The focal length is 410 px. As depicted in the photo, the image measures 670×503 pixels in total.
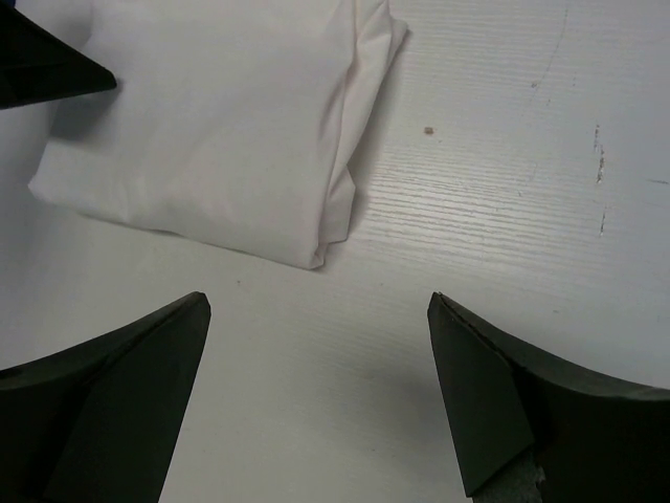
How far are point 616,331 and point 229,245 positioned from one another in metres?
0.27

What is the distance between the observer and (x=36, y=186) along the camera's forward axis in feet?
1.14

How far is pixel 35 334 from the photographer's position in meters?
0.41

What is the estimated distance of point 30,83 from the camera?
28.9 cm

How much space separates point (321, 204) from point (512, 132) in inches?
5.35

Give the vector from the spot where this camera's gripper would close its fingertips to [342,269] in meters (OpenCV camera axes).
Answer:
(0.012, -0.008, 0.156)

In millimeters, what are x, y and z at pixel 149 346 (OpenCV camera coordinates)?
(-47, 22, 103)

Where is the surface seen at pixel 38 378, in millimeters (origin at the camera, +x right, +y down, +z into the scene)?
(-52, 21, 71)

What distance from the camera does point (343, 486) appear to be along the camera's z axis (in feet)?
0.98

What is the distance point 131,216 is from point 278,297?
137 mm

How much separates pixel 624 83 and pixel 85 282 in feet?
1.50

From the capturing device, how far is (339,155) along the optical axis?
28.0 cm

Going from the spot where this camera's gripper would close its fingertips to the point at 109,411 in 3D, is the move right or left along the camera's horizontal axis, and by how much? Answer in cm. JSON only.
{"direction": "left", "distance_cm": 4.1}

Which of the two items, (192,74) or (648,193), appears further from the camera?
(192,74)

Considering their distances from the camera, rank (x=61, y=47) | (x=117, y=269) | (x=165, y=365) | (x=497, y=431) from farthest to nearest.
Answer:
(x=117, y=269) > (x=61, y=47) > (x=165, y=365) > (x=497, y=431)

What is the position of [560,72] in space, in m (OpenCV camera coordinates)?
(0.146, -0.120, 0.263)

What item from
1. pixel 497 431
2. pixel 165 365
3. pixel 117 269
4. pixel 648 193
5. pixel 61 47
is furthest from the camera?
pixel 117 269

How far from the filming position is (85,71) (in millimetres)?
314

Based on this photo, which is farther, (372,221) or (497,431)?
(372,221)

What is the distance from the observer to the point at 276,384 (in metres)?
0.32

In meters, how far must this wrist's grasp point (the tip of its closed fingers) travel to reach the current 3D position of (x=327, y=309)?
0.16

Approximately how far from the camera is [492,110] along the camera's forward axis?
0.904ft

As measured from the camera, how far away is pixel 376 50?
0.29m

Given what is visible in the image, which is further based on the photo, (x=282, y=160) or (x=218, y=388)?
(x=218, y=388)

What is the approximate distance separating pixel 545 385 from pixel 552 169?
0.23 meters

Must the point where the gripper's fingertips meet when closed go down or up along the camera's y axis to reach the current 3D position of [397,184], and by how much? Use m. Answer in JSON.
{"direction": "up", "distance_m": 0.069}

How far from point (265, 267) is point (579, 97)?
0.812 feet
